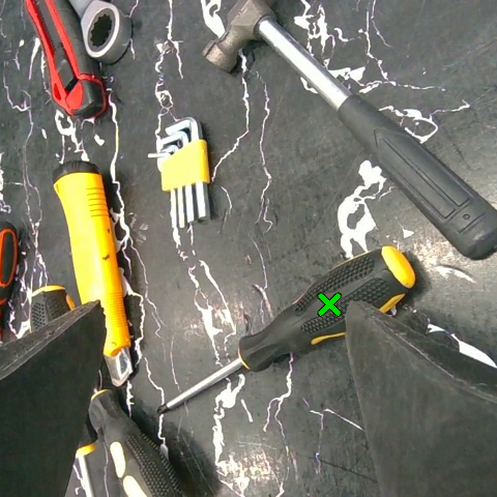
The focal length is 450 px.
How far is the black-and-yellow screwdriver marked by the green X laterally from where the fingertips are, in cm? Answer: right by 4.1 cm
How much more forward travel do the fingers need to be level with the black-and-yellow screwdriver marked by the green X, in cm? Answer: 1.4 cm
